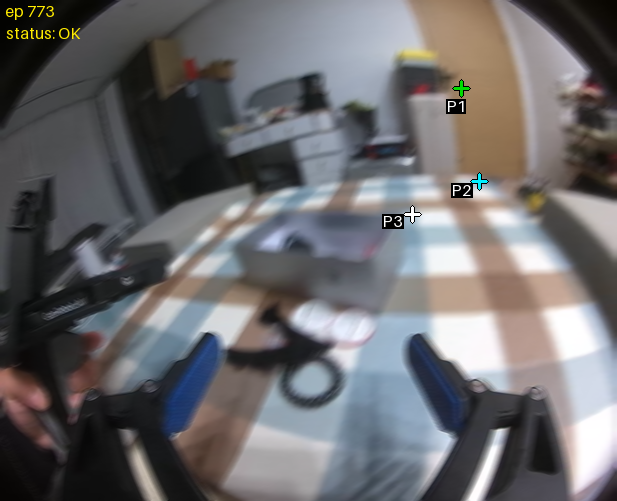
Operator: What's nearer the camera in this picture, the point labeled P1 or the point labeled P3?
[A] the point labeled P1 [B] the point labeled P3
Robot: [B] the point labeled P3
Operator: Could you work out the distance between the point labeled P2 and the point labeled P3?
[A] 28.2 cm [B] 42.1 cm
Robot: [A] 28.2 cm
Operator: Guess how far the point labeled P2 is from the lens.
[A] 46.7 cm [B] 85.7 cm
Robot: [A] 46.7 cm
